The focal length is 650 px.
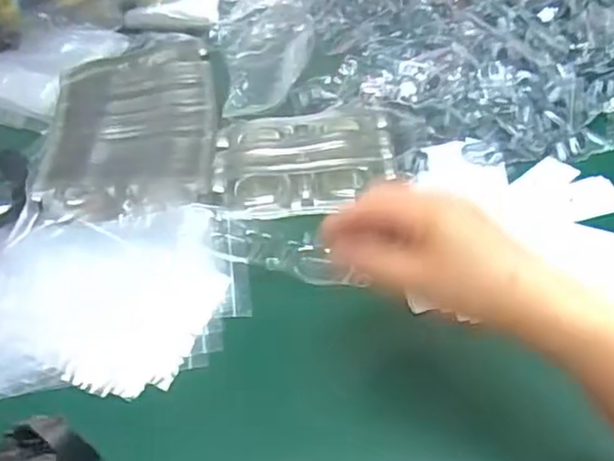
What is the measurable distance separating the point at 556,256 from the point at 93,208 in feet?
1.314

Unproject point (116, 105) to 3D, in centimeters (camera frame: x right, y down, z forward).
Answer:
(-18.5, -12.1, 63.2)

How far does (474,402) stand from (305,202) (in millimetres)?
219

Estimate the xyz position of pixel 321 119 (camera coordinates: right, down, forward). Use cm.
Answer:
(1.3, -10.5, 61.9)

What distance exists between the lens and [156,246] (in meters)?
0.544

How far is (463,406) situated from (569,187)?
21.6 centimetres

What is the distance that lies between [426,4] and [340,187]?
1.024 ft

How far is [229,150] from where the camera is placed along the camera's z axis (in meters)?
0.590

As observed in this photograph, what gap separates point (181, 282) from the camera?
51.9 centimetres

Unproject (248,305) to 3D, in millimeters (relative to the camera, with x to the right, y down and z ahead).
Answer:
(-46, 59, 512)

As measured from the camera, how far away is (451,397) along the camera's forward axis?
497 mm

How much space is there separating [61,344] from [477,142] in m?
0.391

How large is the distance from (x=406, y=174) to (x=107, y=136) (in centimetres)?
27.4

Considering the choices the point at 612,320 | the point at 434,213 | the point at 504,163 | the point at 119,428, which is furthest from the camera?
the point at 504,163

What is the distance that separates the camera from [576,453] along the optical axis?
1.470 feet

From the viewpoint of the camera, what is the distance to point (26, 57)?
2.460 feet

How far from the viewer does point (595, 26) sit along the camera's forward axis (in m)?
0.687

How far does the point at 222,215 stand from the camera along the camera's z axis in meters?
0.546

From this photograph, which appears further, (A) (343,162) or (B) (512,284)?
(A) (343,162)

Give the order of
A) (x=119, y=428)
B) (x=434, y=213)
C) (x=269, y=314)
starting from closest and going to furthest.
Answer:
(x=434, y=213) < (x=119, y=428) < (x=269, y=314)

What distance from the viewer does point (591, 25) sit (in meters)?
0.688

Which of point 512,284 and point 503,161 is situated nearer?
point 512,284

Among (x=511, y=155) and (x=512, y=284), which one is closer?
(x=512, y=284)
